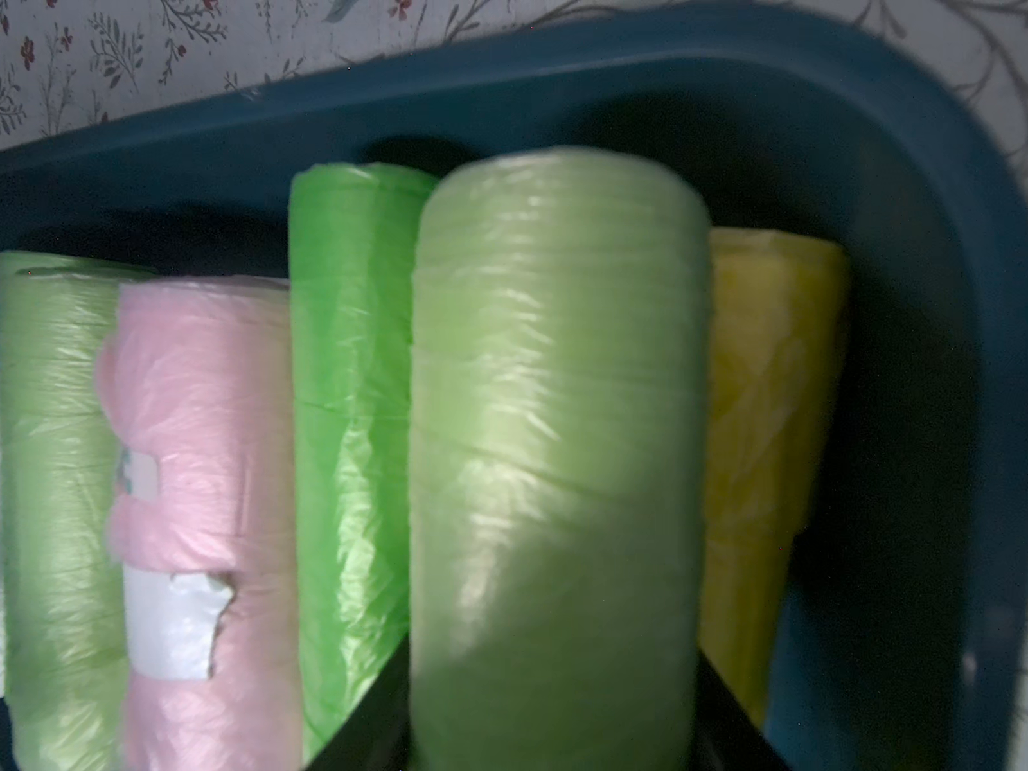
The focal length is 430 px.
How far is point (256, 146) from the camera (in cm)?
11.0
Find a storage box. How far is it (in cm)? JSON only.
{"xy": [922, 268], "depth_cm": 6.5}
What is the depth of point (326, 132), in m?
0.101
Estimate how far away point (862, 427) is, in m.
0.087
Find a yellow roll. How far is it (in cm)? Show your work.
Location: (777, 401)
Opposite edges: (767, 700), (780, 232)
Size in pixels = √((780 − 767)² + (700 − 232)²) = 468 px
True size ≈ 9.8 cm
Distance from the camera = focal length × true size ÷ size in pixels = 430 × 9.8 ÷ 468 = 9.0 cm
